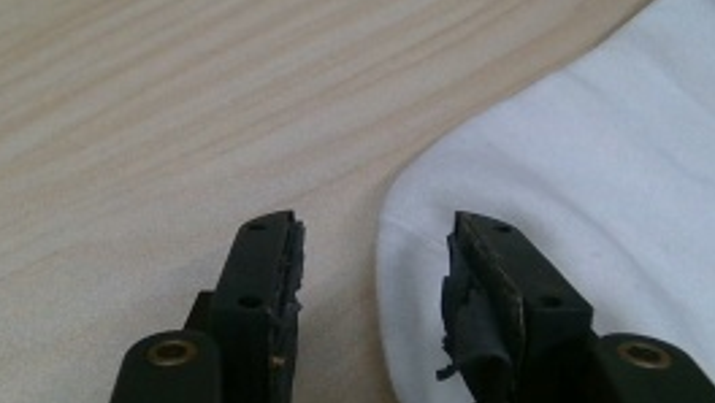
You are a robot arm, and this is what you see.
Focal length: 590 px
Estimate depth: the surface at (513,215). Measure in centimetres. About 13.2 cm.
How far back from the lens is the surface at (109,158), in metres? It's roughly 0.128 m from the lens.
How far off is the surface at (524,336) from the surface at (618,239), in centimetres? About 7.4 cm apart.
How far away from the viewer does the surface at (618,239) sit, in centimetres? Maybe 13.5 cm.
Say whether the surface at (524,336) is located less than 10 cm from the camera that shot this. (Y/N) Y
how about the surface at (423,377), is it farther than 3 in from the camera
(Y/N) Y
